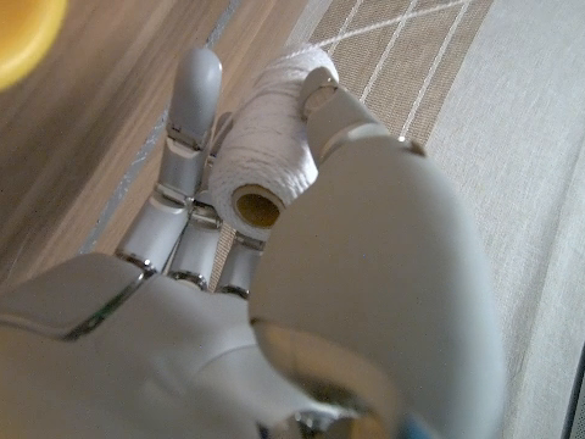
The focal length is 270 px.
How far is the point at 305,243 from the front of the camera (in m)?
0.062

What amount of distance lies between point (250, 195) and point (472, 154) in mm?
646

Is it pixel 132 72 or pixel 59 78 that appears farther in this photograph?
pixel 132 72

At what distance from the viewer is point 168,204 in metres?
0.104

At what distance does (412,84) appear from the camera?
0.629 m

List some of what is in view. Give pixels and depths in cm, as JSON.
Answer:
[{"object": "spool", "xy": [267, 154], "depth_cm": 10.1}]

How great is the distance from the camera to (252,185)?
10.5 cm

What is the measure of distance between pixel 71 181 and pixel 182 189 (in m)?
0.128

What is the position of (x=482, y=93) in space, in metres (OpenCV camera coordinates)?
(0.404, -0.252, 0.657)

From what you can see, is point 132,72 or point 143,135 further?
point 143,135

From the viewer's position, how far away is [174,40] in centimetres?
21.7

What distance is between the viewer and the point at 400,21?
0.654 m

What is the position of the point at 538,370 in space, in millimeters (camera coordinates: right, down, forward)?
(447, 259, 562)

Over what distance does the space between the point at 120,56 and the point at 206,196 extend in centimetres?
12.7

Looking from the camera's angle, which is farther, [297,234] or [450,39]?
[450,39]

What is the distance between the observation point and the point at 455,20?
2.236ft

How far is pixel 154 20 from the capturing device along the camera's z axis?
18.3 cm

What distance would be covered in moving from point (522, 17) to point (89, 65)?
93.0 centimetres
